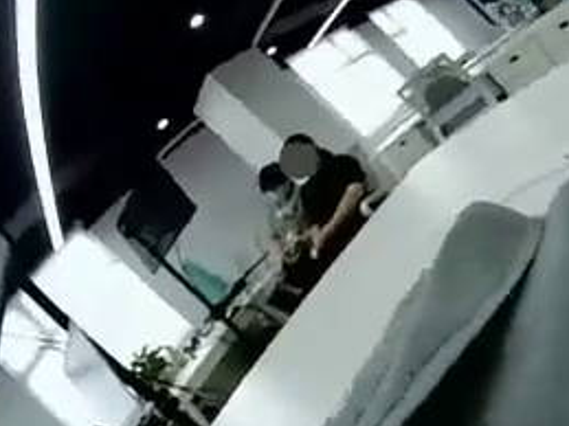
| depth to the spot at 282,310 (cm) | 230 |
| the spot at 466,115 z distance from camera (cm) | 265 |
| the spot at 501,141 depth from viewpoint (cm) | 71 |
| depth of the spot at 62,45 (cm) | 269 |
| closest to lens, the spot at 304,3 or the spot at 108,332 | spot at 108,332 |
